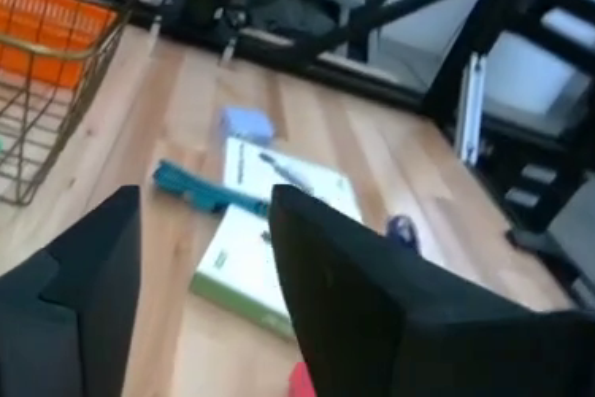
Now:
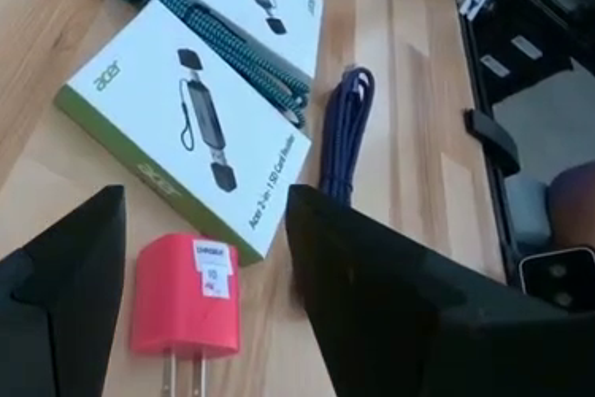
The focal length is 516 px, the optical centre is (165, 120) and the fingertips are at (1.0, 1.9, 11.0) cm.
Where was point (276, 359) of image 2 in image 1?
out of view
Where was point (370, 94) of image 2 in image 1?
[414, 234]
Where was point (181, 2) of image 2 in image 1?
[249, 202]
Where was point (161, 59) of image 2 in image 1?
[251, 242]
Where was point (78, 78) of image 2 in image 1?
[203, 265]
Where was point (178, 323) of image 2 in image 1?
out of view
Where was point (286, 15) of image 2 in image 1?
[325, 195]
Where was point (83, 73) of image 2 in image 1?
[204, 262]
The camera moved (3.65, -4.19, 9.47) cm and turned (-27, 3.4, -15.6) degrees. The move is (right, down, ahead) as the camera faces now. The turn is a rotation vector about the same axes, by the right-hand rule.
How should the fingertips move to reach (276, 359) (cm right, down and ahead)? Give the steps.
Match in image 1: out of view, so can't triangulate
Depth by eye: about 22.0 cm
Right of the camera = (x - centre x) * depth / focal length = (276 - 165) * 22.0 / 516 = 4.7 cm
Down from the camera = (y - centre y) * depth / focal length = (359 - 120) * 22.0 / 516 = 10.2 cm
Offset = (right, down, depth) - fingertips = (4.7, 10.2, 22.0) - (1.0, 1.9, 11.0) = (3.7, 8.3, 11.0) cm
Between the fingers? no
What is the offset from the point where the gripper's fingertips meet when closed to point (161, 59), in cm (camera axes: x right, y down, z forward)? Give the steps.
Match in image 1: (251, 242)
Lens distortion: small
With the camera's turn undone = (251, 242) rotated by (27, -3.4, 15.6) degrees = (217, 12)
Disparity in x = 217 - 161 = 56 px
Pixels from centre = 217 - 165 = 52 px
Depth = (focal length * move right - pixels from centre * move ahead) / disparity = (516 * 3.65 - 52 * 9.47) / 56 = (1883.4 - 492.44) / 56 = 1390.96 / 56 = 24.8 cm
Right of the camera = (x - centre x) * depth / focal length = (161 - 165) * 24.8 / 516 = -0.2 cm
Down from the camera = (y - centre y) * depth / focal length = (59 - 120) * 24.8 / 516 = -2.9 cm
Offset = (right, down, depth) - fingertips = (-0.2, -2.9, 24.8) - (1.0, 1.9, 11.0) = (-1.2, -4.8, 13.8) cm
Between the fingers? no
